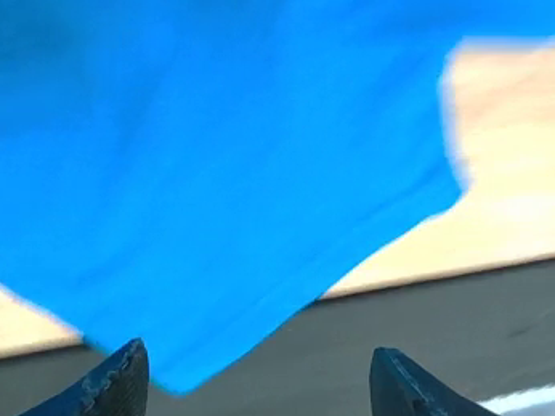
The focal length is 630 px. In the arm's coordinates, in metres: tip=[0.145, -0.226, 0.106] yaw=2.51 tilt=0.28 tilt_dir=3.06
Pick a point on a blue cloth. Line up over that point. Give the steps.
Blue cloth: pixel (156, 106)
Where the gripper would land: (197, 151)
Gap right in the picture ≈ -0.012 m
Gap up in the picture ≈ 0.018 m
Picture right, in the arm's axes = (cos(yaw), sin(yaw)) = (cos(2.51), sin(2.51)) = (-0.807, 0.590)
Picture up, in the arm's axes = (-sin(yaw), cos(yaw)) = (-0.590, -0.807)
Move = gap right × picture right + gap up × picture up = -0.012 × (-0.807, 0.590) + 0.018 × (-0.590, -0.807) = (-0.001, -0.022) m
Goal = tip + move = (0.145, -0.226) + (-0.001, -0.022) = (0.144, -0.248) m
Length of the move = √((-0.001)² + (-0.022)²) = 0.022 m
Lined up already (within 0.02 m)? 0.022 ≥ 0.02, so no
